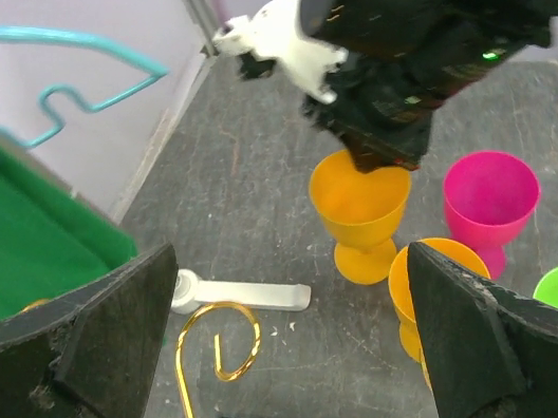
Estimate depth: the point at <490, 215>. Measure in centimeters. ~44.8 cm.
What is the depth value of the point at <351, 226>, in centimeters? ~34.8 cm.
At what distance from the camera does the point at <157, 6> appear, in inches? ~29.4 in.
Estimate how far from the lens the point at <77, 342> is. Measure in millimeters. ~84 mm.
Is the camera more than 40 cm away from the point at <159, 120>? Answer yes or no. Yes.
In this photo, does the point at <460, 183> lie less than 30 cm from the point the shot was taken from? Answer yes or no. No.
